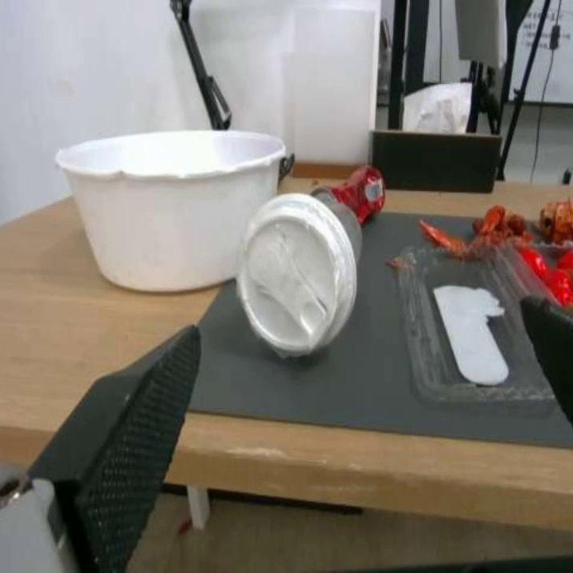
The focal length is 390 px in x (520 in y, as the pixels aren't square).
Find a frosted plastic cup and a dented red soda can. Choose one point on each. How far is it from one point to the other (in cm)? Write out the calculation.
Frosted plastic cup: at (299, 270), depth ≈ 26.3 cm
Dented red soda can: at (358, 192), depth ≈ 50.3 cm
Gap across the image ≈ 10.5 cm
Depth gap = 50.3 - 26.3 = 24.0 cm
Total distance = √(gap across the image² + depth gap²) = √(10.5² + 24.0²) = 26.2 cm
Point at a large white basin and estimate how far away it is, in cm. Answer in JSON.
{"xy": [170, 204], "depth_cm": 33.2}
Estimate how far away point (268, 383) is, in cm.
27.5
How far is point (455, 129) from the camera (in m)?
0.710
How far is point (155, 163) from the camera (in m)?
0.488
